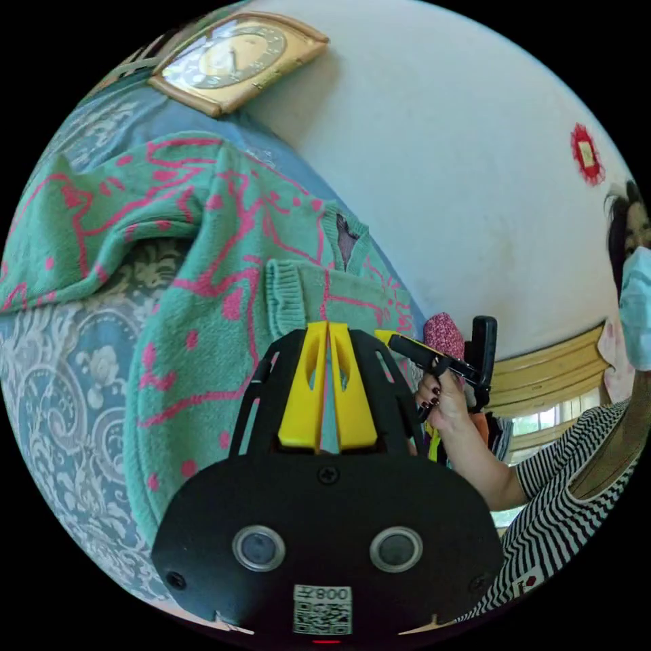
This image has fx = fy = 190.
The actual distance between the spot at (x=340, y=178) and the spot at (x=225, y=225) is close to 57.9 cm.
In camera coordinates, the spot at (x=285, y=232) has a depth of 35.0 cm.
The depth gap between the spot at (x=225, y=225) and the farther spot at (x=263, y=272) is 5.2 cm.
